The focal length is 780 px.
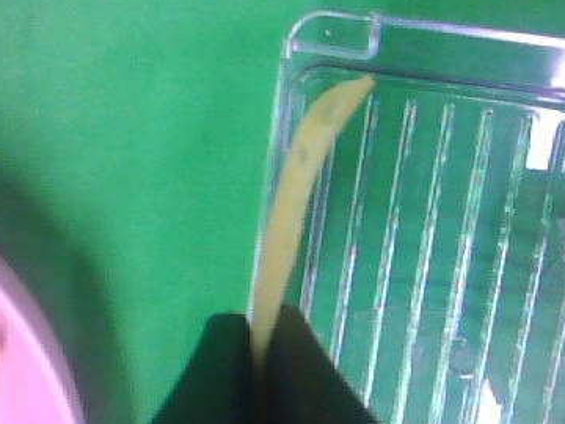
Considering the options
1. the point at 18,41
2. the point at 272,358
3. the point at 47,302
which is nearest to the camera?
the point at 272,358

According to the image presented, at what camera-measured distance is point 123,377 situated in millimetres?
251

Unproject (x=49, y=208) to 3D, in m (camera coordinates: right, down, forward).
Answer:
(-0.071, -0.001, 0.237)

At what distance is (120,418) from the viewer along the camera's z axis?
25.5cm

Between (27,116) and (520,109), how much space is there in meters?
0.145

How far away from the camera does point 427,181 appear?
23.7cm

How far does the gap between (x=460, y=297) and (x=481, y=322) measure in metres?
0.010

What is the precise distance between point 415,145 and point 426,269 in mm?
39

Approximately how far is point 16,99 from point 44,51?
17 millimetres

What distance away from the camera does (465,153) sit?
23.5 centimetres

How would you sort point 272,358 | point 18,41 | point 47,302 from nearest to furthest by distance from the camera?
point 272,358 < point 18,41 < point 47,302

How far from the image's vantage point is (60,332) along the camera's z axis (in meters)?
0.247

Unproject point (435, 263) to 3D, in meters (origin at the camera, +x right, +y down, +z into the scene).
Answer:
(0.047, 0.015, 0.244)

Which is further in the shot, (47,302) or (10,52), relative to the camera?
(47,302)

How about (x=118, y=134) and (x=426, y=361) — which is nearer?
(x=118, y=134)

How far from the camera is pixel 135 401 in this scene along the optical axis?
25.3cm

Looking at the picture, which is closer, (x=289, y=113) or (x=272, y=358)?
(x=272, y=358)

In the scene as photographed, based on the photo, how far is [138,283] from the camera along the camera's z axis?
9.58 inches

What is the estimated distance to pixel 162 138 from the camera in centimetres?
23.2

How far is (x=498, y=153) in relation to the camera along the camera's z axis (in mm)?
235

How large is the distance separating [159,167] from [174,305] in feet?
0.145

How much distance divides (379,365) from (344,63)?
95mm

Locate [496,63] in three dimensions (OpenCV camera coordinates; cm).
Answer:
(6.2, -4.3, 22.8)
